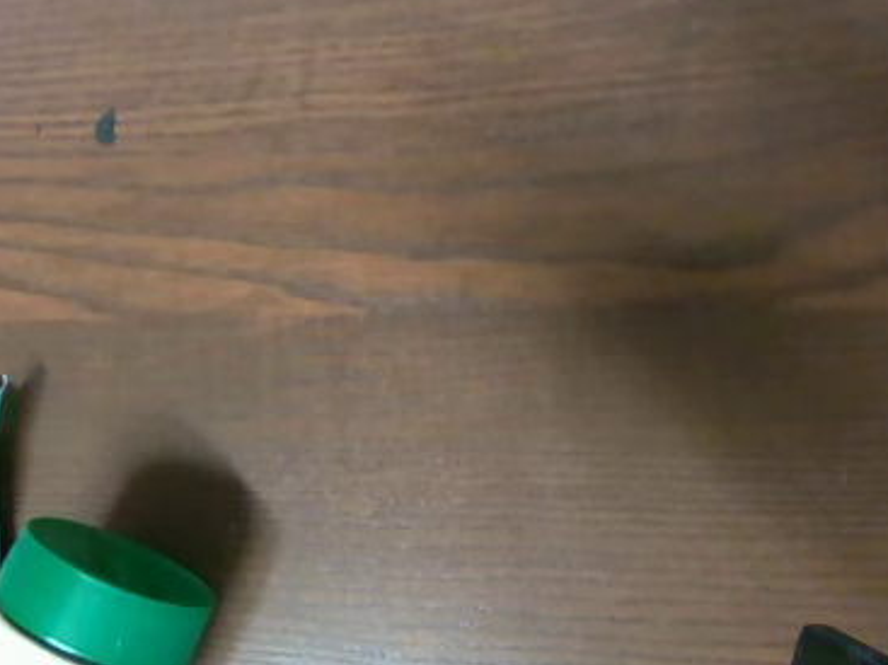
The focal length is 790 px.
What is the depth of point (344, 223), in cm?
29.6
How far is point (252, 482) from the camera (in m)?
0.287
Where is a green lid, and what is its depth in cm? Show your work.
Location: (100, 596)
Edges: (9, 552), (195, 645)
Size in pixels = sqrt((195 - 9)^2 + (645 - 552)^2) = 208 px
Real size ≈ 6.4 cm
Depth = focal length * real size / size in pixels = 790 * 6.4 / 208 = 24.3 cm
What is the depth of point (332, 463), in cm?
28.2
